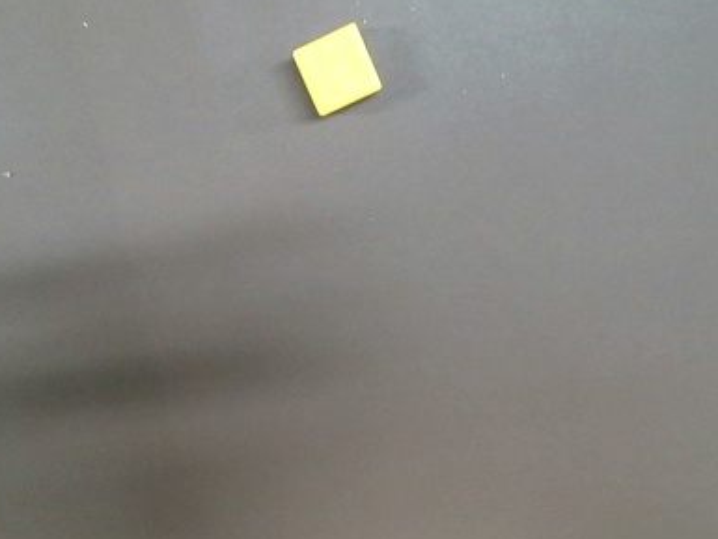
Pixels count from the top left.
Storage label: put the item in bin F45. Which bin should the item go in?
Bin F45

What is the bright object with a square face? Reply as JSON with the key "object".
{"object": "yellow block"}

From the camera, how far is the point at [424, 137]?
About 57.9 cm

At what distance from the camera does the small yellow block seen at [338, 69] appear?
About 52.4 cm

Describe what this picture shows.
A small yellow block sits on a plain dark grey surface, with soft shadows falling across the left side.

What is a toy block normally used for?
It is normally used for stacking and building things in play.

